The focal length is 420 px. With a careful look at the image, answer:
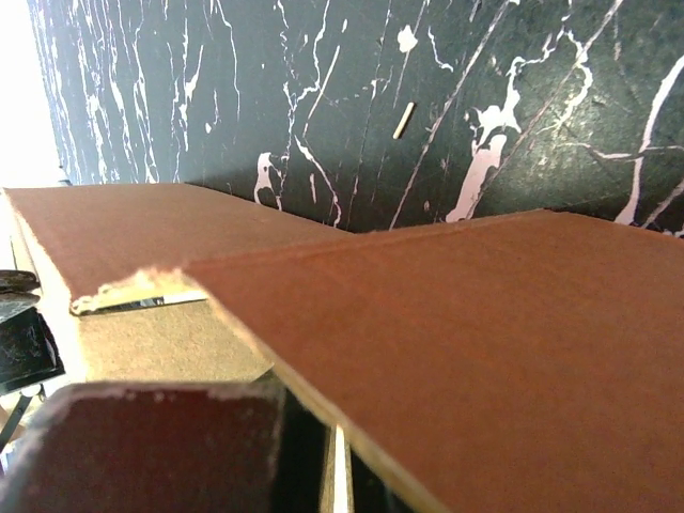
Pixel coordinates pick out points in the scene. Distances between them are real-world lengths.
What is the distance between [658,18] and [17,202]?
21.8cm

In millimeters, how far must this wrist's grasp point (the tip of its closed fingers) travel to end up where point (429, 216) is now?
49

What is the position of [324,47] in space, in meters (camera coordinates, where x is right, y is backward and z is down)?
(-0.007, -0.140, -0.072)

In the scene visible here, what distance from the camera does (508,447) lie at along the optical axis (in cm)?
3.2

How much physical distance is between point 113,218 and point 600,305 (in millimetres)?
158

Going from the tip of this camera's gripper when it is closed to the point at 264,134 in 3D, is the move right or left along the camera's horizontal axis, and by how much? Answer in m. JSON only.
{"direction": "left", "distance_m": 0.033}

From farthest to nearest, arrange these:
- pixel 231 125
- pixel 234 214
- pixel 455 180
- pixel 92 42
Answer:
1. pixel 92 42
2. pixel 231 125
3. pixel 234 214
4. pixel 455 180

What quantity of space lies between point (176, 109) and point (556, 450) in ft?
0.858

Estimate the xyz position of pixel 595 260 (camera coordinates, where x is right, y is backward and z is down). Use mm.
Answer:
(45, -75, 0)

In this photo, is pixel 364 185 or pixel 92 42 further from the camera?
pixel 92 42

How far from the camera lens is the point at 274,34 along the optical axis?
158 millimetres

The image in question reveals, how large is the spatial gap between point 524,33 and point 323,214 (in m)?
0.091

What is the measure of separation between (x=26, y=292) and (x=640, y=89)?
19.5 centimetres

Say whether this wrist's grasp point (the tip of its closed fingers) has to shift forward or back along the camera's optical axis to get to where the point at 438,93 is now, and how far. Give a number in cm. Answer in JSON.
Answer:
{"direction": "back", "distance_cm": 3.8}

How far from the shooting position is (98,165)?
41.9 centimetres

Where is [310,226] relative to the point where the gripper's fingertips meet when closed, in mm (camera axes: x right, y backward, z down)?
(-12, -11, -33)

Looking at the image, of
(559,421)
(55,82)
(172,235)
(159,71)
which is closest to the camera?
(559,421)

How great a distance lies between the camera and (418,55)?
0.113m

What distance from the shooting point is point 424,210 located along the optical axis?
125mm

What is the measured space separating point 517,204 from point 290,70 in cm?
10.1

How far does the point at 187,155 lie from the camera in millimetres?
247

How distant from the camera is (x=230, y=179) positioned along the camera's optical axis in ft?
0.698

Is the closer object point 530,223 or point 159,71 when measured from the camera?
point 530,223

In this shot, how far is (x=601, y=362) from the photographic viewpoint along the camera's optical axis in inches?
1.87

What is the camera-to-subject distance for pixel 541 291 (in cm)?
6.3

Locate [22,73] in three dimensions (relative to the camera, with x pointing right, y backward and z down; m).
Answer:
(-0.458, -0.586, -0.266)

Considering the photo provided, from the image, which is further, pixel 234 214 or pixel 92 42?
pixel 92 42
